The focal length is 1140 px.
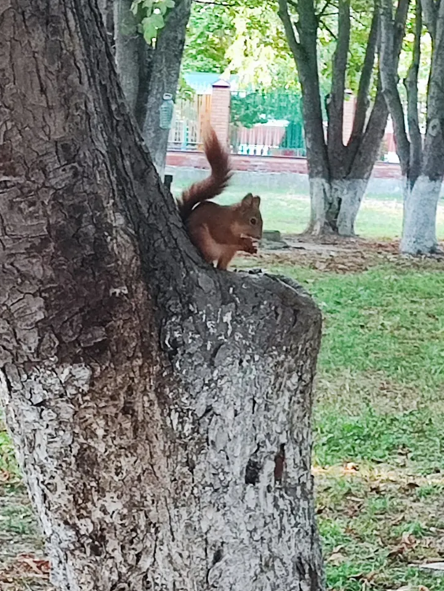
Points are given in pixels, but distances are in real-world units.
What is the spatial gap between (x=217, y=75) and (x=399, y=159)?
17.4 m

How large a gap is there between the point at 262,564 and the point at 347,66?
13.4 m

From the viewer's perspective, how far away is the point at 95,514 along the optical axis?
6.93 feet

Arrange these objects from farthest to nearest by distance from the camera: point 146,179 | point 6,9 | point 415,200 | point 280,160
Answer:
1. point 280,160
2. point 415,200
3. point 146,179
4. point 6,9

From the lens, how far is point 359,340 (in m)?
7.55

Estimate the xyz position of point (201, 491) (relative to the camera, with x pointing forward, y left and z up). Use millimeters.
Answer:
(2194, 40, -375)

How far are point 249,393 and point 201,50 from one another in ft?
72.2

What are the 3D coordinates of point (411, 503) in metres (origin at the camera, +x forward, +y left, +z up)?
(4.33, -0.72, -0.79)

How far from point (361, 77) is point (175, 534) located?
13.3 meters

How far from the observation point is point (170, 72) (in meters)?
10.0

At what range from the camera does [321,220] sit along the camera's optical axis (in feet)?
46.0

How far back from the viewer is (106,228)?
1.97 metres

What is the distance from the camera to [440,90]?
12.1 meters

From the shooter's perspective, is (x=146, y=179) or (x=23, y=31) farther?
(x=146, y=179)

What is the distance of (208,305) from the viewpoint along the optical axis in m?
2.18

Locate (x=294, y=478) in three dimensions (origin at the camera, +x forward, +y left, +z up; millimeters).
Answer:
(2344, -149, -374)

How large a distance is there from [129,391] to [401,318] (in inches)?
256

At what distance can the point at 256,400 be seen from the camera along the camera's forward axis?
226cm

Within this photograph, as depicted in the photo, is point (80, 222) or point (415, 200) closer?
point (80, 222)

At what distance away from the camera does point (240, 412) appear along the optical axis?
2.24 metres

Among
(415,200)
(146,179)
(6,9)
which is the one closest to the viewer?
(6,9)

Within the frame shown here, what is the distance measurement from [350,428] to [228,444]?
3.17 m
